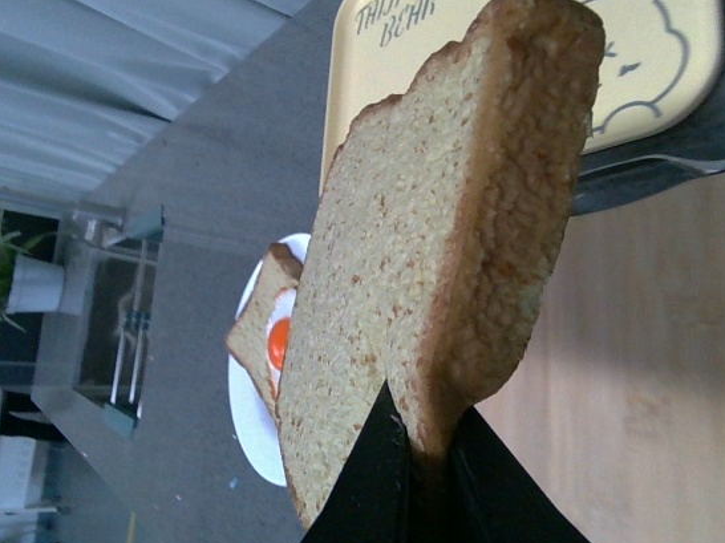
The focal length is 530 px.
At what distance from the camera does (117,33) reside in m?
0.611

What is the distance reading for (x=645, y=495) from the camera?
21.0 centimetres

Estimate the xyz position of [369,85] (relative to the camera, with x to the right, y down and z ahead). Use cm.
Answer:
(0.6, -14.6, 41.3)

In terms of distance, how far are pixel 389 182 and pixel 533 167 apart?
0.049 m

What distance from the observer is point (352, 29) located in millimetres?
443

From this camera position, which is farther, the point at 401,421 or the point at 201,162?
the point at 201,162

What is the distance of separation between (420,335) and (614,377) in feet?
0.592

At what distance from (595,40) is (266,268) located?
36.7 centimetres

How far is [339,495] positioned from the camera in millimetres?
69

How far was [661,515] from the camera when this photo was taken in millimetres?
205

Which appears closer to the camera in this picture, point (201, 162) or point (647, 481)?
point (647, 481)

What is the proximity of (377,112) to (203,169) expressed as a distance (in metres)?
0.630

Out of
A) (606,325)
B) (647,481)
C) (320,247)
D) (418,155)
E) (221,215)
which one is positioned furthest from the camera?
(221,215)

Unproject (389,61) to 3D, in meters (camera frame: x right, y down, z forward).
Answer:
(0.020, -0.158, 0.397)

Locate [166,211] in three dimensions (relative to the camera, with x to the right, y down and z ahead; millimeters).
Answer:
(-319, -98, 859)

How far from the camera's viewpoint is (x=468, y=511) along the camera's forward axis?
6.8 cm

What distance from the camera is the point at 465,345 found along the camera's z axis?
0.256 ft

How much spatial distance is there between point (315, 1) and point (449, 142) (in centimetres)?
48.1

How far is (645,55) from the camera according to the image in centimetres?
23.9

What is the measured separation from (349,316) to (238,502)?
456 mm

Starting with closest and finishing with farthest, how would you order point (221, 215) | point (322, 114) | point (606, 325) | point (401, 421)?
point (401, 421), point (606, 325), point (322, 114), point (221, 215)

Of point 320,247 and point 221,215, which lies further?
point 221,215

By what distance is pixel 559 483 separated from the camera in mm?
240
